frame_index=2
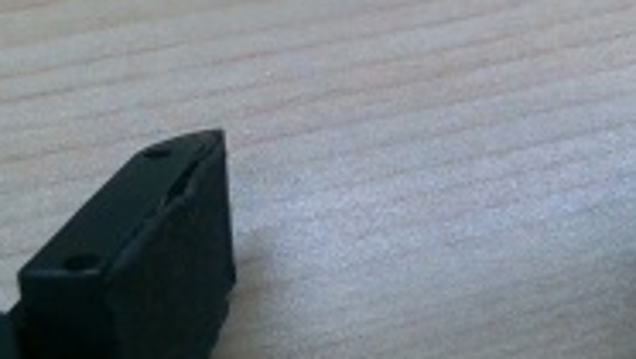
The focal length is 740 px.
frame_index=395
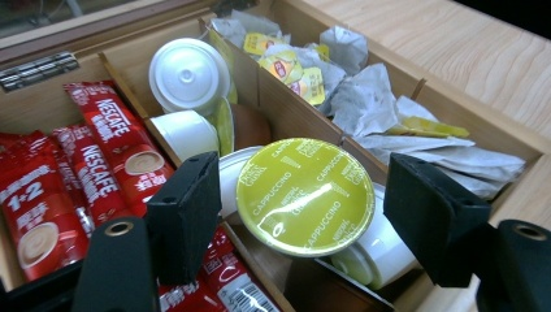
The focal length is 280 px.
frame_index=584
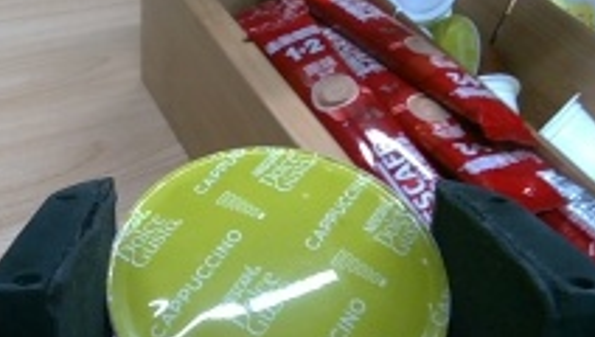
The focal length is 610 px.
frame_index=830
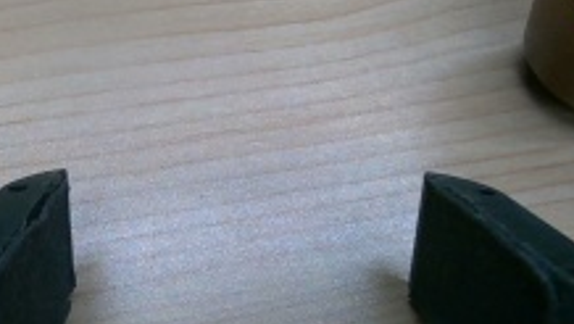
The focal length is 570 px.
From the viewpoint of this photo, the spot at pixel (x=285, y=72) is 13.7 centimetres away.
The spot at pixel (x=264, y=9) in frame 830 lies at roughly 14.7 centimetres from the camera.
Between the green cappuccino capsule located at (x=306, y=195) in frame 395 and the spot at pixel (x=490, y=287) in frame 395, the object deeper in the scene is the green cappuccino capsule located at (x=306, y=195) in frame 395.
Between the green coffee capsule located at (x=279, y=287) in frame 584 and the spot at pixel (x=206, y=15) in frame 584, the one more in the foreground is the green coffee capsule located at (x=279, y=287) in frame 584.
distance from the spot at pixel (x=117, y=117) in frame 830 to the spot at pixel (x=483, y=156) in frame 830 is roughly 8.0 centimetres
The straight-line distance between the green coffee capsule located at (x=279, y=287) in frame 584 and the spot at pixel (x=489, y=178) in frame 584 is 12.1 centimetres.
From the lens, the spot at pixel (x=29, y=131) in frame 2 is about 12.5 centimetres away.
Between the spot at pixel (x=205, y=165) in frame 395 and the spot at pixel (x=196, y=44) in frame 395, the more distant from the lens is the spot at pixel (x=196, y=44) in frame 395.
